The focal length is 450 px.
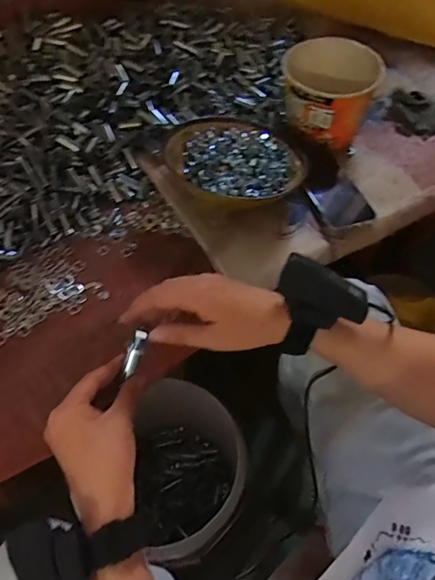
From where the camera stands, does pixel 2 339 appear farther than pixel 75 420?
Yes

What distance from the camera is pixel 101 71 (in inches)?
26.89

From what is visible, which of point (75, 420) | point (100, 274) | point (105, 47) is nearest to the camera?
point (75, 420)

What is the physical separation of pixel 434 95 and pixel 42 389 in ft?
2.675

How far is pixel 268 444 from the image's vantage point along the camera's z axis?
2.908ft

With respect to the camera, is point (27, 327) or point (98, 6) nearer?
point (27, 327)

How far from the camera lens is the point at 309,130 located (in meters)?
0.682

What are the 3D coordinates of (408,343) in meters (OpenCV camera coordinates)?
(0.155, 0.044, 0.366)

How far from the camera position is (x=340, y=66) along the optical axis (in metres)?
0.684

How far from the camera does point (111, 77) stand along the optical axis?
0.688 meters

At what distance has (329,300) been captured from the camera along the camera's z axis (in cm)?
34.5

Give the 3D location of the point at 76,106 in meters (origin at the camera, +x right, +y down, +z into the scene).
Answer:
(-0.207, -0.269, 0.661)

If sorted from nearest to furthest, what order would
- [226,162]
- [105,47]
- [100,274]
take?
1. [100,274]
2. [226,162]
3. [105,47]

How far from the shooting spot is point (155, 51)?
732mm

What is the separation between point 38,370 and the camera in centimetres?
50.7

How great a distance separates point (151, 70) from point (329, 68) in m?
0.282

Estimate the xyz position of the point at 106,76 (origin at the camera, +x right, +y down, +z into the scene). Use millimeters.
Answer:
(-169, -324, 684)

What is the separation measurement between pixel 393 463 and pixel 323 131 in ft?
1.523

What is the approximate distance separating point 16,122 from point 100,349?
13.54 inches

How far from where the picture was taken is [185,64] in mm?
765

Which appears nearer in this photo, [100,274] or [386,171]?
[100,274]

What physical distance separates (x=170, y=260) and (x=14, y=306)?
0.641 feet

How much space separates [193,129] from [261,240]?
19.6 cm
